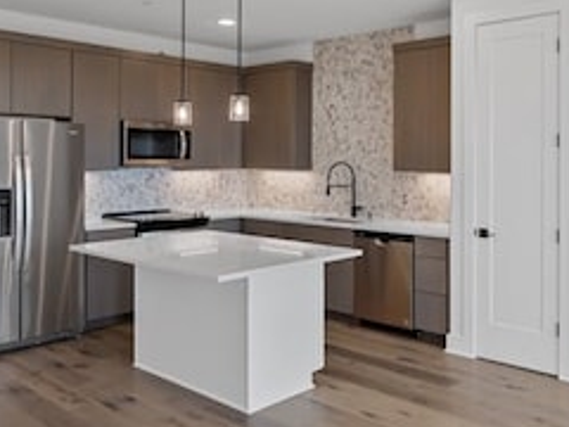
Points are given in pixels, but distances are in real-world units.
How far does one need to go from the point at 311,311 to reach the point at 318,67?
3128 mm

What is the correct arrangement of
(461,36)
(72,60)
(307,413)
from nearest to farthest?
1. (307,413)
2. (461,36)
3. (72,60)

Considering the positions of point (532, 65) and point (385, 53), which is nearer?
point (532, 65)

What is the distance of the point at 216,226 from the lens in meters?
6.27

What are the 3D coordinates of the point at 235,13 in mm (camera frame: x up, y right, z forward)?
(1699, -393, 5225)

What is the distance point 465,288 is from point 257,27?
2.98 m

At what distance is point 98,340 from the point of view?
17.0ft

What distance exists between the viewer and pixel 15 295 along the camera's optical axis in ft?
16.1

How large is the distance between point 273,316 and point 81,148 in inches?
97.0

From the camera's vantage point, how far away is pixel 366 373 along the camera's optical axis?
428 centimetres

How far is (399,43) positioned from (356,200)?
63.7 inches

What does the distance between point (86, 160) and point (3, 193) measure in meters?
0.85

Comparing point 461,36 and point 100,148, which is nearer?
point 461,36

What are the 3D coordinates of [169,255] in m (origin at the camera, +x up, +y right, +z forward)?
(-0.22, -0.65, 3.79)

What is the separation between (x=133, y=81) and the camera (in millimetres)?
5771

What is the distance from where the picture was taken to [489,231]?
14.4 ft

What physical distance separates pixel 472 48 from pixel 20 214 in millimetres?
3532

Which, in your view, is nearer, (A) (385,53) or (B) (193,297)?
(B) (193,297)

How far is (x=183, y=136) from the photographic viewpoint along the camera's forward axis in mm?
6224

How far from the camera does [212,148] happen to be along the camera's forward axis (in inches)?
255

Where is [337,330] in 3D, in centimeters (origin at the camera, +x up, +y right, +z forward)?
(-95, 47, 536)

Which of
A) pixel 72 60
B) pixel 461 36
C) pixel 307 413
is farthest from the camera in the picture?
pixel 72 60

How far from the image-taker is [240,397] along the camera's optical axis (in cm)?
370
